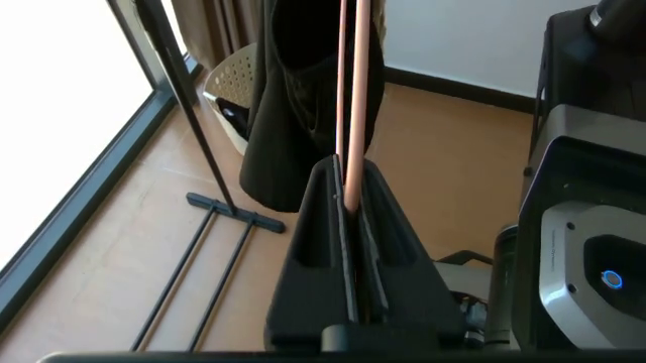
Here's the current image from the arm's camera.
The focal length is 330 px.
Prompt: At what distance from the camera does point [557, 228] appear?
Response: 31.2 cm, roughly.

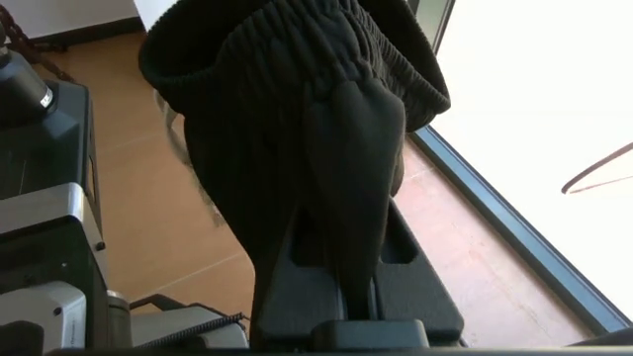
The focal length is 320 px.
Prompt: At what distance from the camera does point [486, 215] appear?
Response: 131.2 cm, roughly.

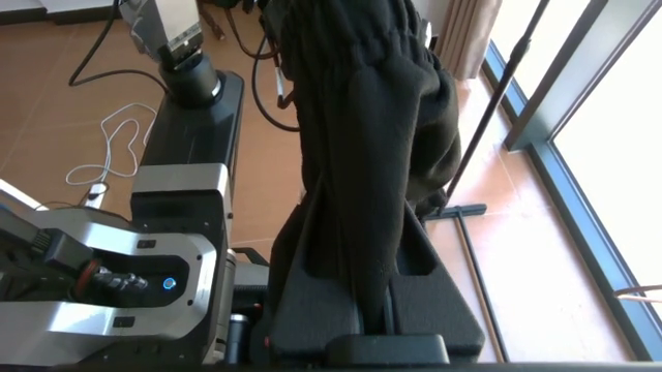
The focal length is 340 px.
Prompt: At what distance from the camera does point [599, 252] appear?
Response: 122.4 cm, roughly.

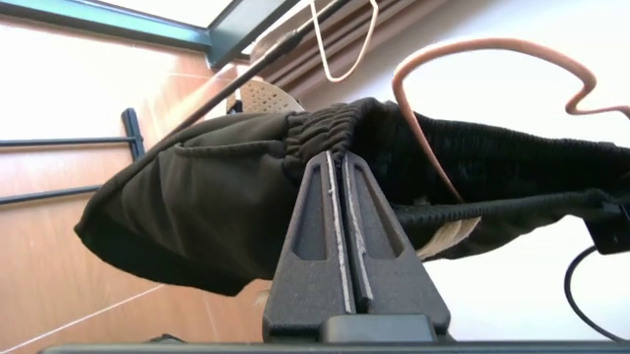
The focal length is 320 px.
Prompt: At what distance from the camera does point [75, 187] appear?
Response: 96.7 cm, roughly.

